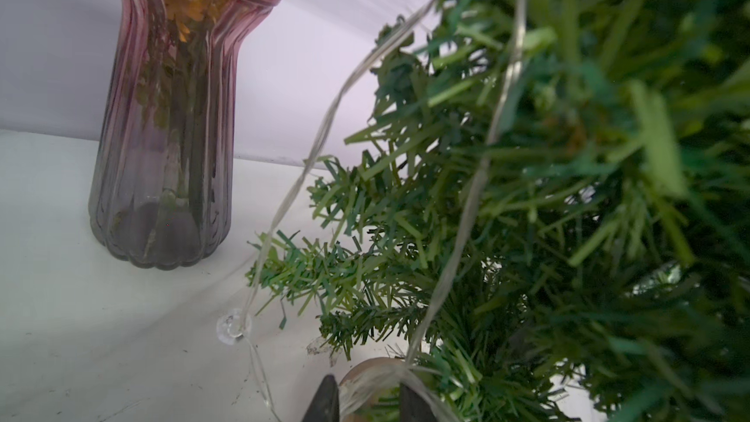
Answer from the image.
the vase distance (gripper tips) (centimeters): 20.7
